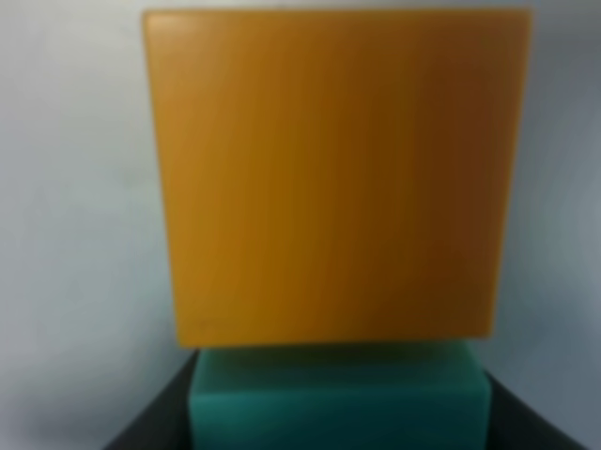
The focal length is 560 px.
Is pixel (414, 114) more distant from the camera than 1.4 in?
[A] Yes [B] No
[A] Yes

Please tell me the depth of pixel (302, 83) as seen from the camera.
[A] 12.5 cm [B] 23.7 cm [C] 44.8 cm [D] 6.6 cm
[D] 6.6 cm

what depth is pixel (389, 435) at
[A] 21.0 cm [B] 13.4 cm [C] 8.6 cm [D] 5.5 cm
[C] 8.6 cm

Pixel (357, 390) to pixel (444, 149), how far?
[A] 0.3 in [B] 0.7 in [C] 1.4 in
[C] 1.4 in

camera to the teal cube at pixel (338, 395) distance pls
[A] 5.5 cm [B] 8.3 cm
[B] 8.3 cm

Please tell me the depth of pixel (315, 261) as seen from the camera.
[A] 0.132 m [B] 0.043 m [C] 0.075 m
[C] 0.075 m

